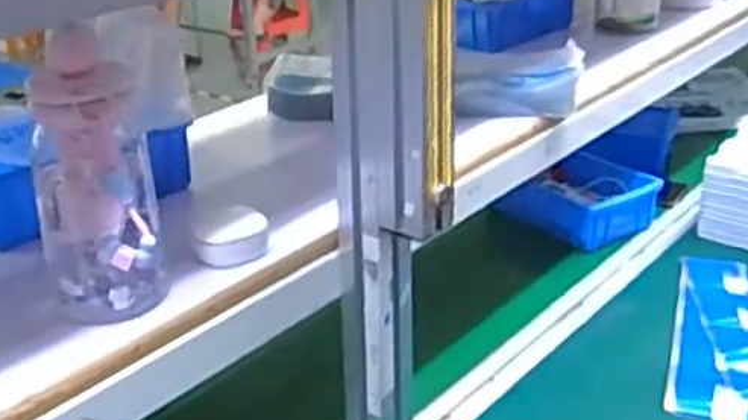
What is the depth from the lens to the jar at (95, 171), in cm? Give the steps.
Opposite edges: (70, 24), (114, 323)
True span across the line of sight ≈ 19.8 cm
Span in the image = √((114 - 70)² + (323 - 24)²) = 302 px
Focal length ≈ 910 px
Depth = focal length × true span / span in the image = 910 × 19.8 / 302 = 59.7 cm
